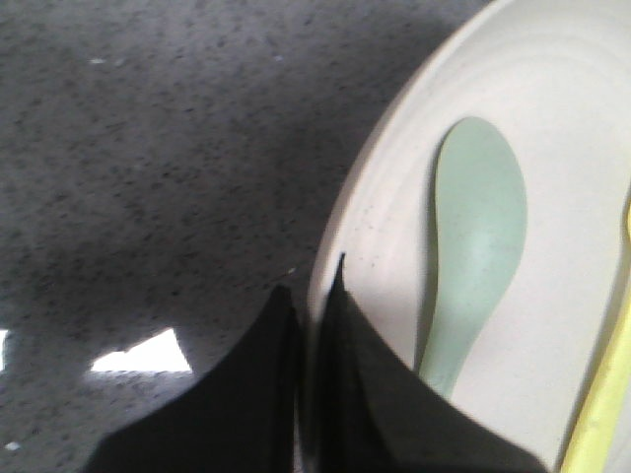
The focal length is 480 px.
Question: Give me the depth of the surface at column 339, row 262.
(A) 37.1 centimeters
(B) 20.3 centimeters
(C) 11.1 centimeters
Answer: (C)

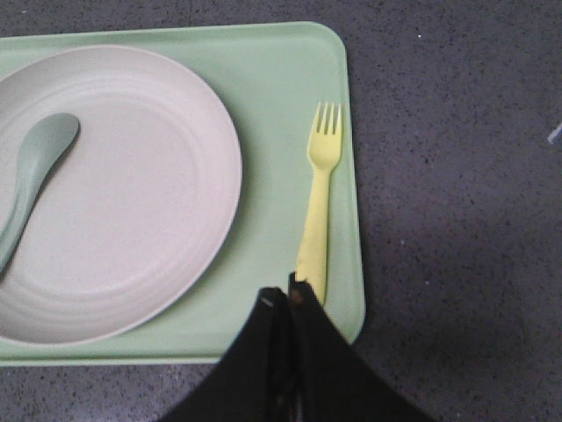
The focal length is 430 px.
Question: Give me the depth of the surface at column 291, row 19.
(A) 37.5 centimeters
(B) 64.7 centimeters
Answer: (A)

